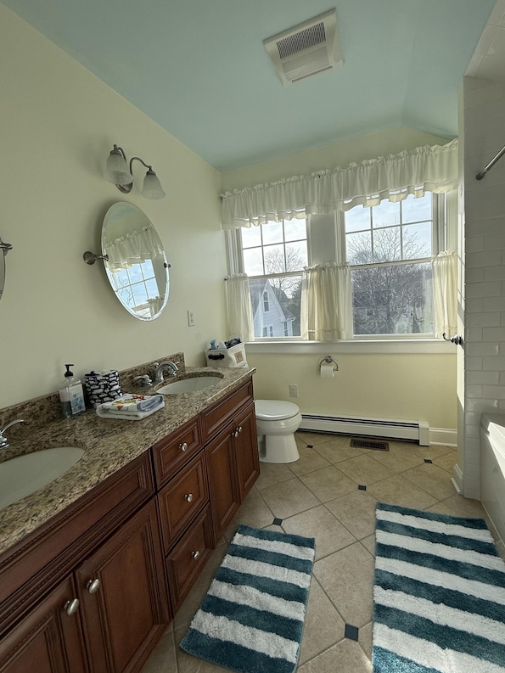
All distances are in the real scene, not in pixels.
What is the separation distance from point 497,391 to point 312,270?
4.96 ft

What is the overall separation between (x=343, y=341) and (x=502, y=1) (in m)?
1.95

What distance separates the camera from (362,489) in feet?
6.18

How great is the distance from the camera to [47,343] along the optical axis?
1.27 meters

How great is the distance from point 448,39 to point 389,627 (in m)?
2.59

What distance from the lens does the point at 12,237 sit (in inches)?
45.4

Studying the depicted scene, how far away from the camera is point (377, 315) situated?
247cm

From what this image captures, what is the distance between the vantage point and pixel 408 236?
2.32 meters

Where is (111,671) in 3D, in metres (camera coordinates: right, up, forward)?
(-0.41, -0.98, 0.86)

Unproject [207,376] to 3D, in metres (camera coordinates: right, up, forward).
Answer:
(-0.29, -0.25, 1.86)

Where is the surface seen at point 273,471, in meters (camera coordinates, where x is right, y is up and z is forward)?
(0.16, -0.99, 2.15)

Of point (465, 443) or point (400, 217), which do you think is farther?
point (400, 217)

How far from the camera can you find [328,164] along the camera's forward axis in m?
2.41

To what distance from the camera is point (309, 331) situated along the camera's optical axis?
8.43 feet

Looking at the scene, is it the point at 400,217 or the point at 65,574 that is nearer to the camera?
the point at 65,574

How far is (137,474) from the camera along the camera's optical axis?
978 millimetres

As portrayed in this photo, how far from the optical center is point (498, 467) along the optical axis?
142 centimetres

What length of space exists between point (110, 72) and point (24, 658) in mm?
2274

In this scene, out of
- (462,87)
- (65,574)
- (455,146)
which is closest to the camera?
(65,574)

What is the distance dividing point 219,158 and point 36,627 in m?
2.86

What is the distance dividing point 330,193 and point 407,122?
69 cm

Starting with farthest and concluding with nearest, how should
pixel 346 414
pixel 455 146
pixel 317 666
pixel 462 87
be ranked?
pixel 346 414, pixel 455 146, pixel 462 87, pixel 317 666

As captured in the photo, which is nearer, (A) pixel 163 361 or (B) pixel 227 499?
(B) pixel 227 499
